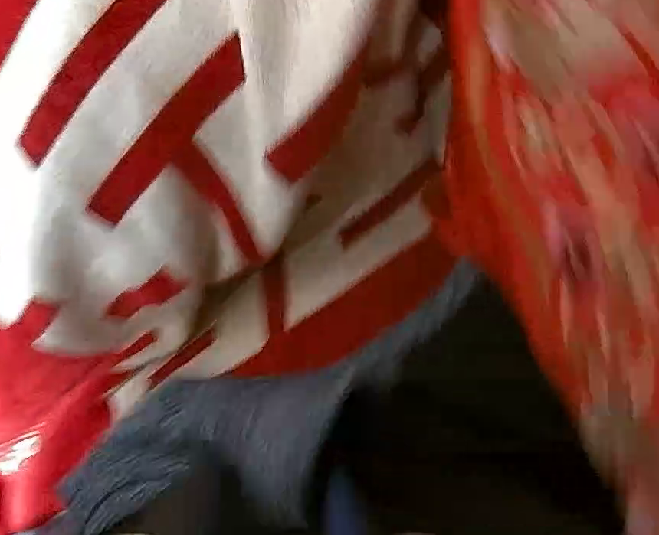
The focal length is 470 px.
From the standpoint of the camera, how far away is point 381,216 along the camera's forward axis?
0.263 meters

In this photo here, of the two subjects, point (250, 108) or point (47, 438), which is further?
point (47, 438)

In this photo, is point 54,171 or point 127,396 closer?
point 54,171

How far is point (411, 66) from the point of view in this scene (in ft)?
0.643

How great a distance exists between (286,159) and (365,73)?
0.052 meters

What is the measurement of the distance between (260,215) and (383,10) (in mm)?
113

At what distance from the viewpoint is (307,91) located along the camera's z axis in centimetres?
18.4

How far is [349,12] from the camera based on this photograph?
16.3cm

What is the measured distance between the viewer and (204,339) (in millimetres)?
295

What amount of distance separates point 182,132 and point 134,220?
0.051 meters

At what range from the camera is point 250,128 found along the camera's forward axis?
195mm

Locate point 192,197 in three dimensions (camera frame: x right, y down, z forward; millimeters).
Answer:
(-64, -34, 215)

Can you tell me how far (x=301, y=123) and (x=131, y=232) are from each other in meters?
0.099

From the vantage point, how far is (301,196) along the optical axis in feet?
0.736

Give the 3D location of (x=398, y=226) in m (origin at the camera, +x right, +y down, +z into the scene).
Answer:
(0.038, -0.023, 0.259)

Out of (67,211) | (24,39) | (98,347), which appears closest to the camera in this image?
(24,39)

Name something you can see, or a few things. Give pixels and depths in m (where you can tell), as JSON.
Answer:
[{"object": "grey band", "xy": [250, 427]}, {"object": "bedspread", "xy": [166, 123], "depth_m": 0.191}]

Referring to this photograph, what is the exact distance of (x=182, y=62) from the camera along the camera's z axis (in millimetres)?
175
